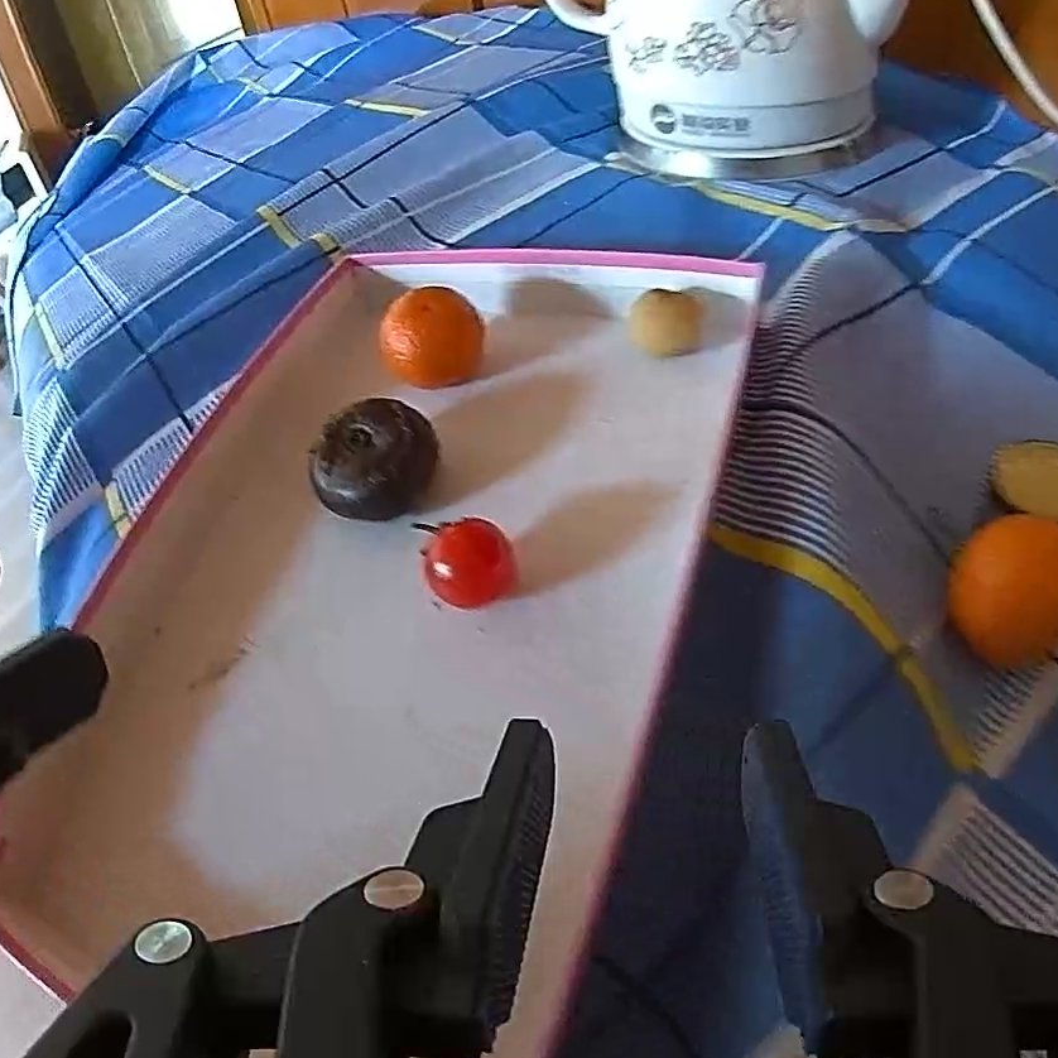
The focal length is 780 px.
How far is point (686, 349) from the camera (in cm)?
28.3
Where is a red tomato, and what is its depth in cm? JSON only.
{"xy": [470, 561], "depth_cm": 21.1}
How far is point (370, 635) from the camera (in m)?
0.224
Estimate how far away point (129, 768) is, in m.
0.199
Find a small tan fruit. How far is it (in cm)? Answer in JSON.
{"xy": [665, 322], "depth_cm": 27.2}
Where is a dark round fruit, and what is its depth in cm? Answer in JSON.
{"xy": [371, 465], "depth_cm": 23.7}
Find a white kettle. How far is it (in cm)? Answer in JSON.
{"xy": [750, 14], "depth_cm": 30.8}
